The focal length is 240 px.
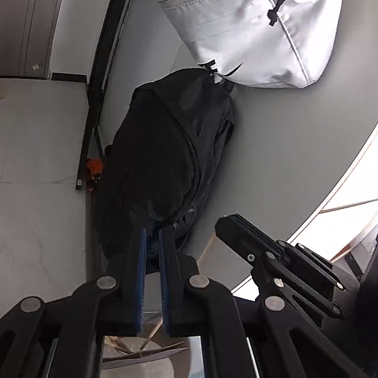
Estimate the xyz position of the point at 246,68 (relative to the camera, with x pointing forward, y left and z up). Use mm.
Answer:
(275, -76, 149)

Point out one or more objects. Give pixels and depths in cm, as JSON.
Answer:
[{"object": "white bag", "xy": [253, 9], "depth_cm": 18.9}, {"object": "black backpack", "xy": [170, 159], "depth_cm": 35.7}]

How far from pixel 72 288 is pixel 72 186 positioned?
0.516 meters

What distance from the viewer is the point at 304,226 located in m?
0.319

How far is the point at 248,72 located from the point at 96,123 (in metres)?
1.265

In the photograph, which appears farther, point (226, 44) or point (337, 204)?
point (337, 204)

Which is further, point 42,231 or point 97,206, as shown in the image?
point 42,231

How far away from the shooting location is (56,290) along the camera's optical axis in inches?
27.22

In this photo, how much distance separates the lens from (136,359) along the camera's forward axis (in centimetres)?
20.6

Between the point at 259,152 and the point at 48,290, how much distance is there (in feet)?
2.528

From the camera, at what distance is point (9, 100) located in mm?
1345

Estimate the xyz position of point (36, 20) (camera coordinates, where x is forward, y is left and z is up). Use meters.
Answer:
(1.391, 1.242, 1.443)

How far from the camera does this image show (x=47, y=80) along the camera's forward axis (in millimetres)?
1797

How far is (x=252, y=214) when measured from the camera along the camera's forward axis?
1.275 ft

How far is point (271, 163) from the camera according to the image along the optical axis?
0.355 metres

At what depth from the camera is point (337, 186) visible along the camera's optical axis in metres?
0.271

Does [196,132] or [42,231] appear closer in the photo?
[196,132]
